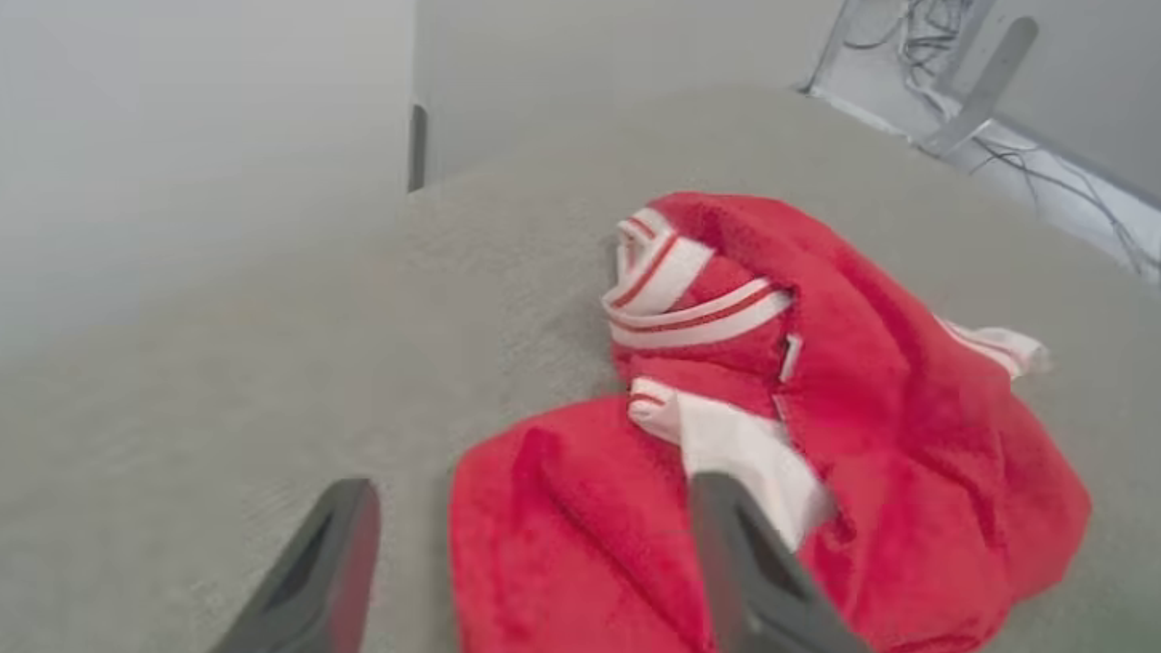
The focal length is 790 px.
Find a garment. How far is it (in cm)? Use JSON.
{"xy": [809, 386], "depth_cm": 30.8}
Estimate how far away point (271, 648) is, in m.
0.076
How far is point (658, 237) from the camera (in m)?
0.331
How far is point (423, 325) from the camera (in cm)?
34.4
